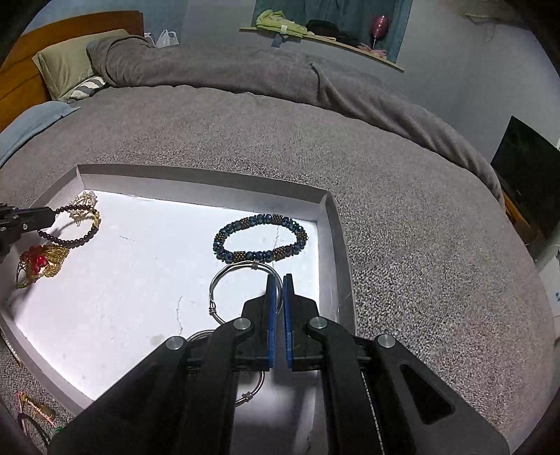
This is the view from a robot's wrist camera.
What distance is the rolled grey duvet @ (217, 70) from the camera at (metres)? ~0.512 m.
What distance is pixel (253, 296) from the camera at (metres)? ~0.132 m.
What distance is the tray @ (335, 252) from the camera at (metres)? ~0.136 m.
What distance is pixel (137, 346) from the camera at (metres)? ~0.094 m.
